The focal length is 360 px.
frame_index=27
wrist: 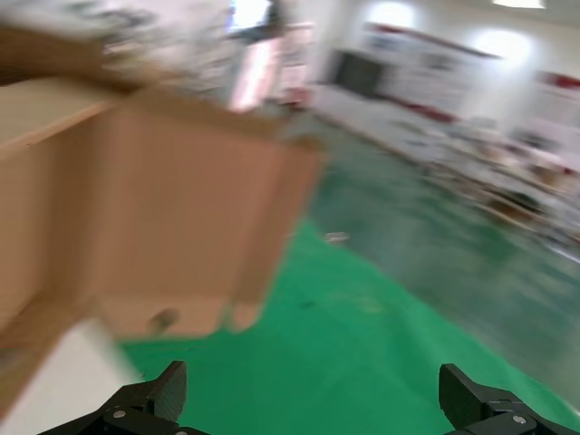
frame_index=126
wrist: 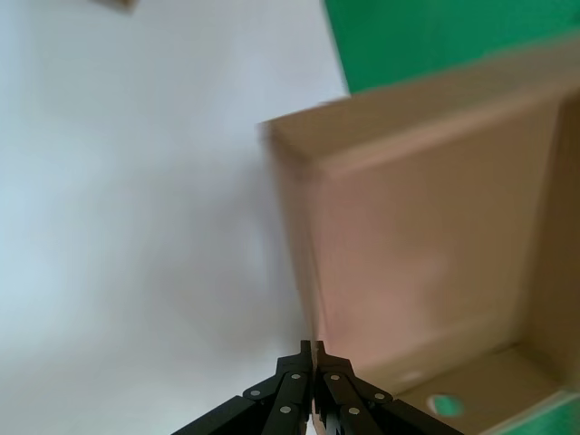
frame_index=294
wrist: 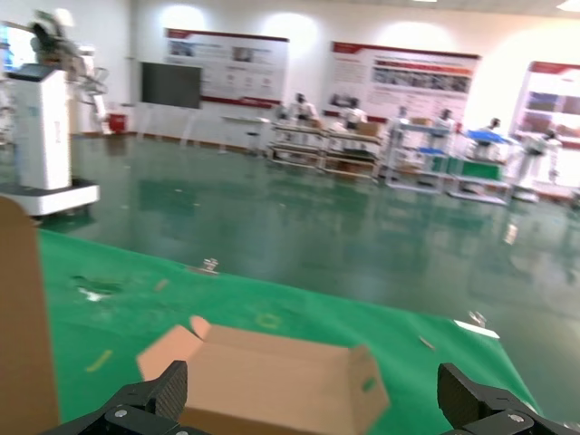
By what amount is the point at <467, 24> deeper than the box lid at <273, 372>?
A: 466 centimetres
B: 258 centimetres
A

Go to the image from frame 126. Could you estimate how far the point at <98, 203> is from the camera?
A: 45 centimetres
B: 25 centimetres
B

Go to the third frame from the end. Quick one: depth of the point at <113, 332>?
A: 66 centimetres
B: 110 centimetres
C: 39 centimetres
C

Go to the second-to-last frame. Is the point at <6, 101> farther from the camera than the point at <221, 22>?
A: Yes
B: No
B

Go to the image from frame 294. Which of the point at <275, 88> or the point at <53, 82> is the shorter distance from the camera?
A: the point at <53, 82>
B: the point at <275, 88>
A

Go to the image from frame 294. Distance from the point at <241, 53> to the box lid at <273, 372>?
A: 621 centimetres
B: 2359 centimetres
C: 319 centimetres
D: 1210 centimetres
A

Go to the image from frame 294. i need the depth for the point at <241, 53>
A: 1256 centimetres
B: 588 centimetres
B

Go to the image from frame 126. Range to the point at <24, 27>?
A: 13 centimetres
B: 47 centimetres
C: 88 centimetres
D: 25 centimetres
D

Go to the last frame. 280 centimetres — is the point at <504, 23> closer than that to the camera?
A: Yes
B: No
B

